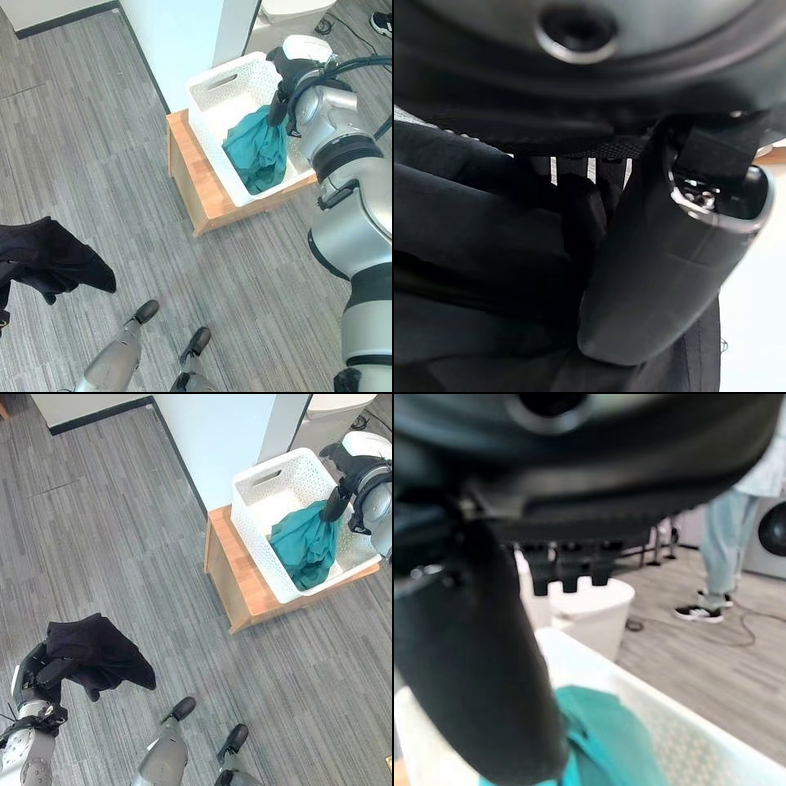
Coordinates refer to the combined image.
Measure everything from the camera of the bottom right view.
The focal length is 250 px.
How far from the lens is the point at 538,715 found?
72 millimetres

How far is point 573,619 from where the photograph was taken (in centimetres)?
84.4

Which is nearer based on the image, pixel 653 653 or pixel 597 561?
pixel 597 561

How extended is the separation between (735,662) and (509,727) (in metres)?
1.221

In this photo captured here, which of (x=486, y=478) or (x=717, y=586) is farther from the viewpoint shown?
(x=717, y=586)

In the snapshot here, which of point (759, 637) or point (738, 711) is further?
point (759, 637)

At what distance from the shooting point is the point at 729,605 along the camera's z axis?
4.732ft

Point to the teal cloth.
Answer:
[611, 736]

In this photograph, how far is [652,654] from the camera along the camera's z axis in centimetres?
113.7

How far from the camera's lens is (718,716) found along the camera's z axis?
876 millimetres

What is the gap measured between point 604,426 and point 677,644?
49.16 inches

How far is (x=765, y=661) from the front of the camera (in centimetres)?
107.6

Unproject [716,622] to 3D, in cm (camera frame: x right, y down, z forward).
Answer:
(64.6, 16.8, 132.9)

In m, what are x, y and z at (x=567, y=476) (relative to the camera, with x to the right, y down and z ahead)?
(-0.005, -0.023, 0.050)

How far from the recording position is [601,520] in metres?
0.071

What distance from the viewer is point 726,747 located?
277 mm

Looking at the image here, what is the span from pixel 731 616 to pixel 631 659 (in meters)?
0.638

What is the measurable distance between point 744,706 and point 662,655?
0.333 meters
